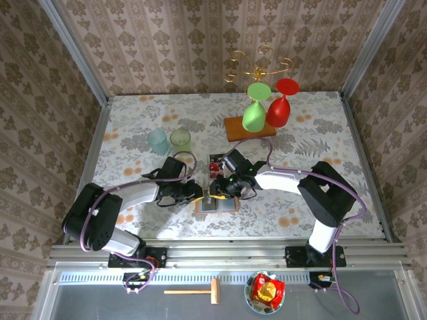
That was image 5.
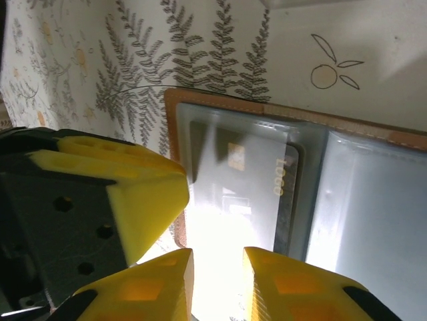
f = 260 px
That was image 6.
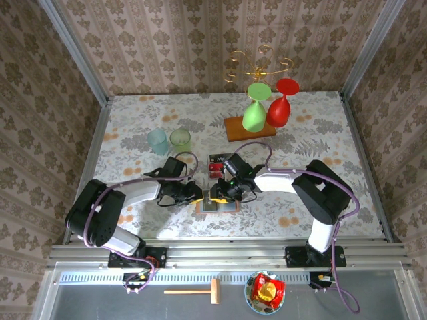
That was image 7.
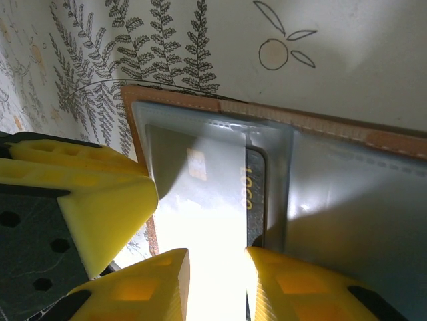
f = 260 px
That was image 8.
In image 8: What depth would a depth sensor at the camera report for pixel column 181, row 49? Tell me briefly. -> It's 8.8 cm away.
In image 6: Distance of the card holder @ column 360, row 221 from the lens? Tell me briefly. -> Depth: 8.3 cm.
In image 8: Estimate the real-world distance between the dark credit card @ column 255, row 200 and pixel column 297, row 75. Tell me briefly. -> roughly 4.4 cm
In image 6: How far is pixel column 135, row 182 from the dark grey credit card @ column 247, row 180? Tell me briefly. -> Roughly 4.5 cm.
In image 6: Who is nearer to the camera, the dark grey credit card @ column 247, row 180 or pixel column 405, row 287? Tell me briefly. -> Pixel column 405, row 287 is nearer.
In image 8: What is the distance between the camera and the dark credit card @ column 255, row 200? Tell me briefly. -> Estimated at 9.0 cm.
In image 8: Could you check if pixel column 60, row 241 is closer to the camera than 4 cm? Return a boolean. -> false
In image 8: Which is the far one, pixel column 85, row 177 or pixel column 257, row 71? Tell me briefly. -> That would be pixel column 85, row 177.
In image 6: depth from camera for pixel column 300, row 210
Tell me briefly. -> Pixel column 300, row 210 sits about 9.6 cm away.
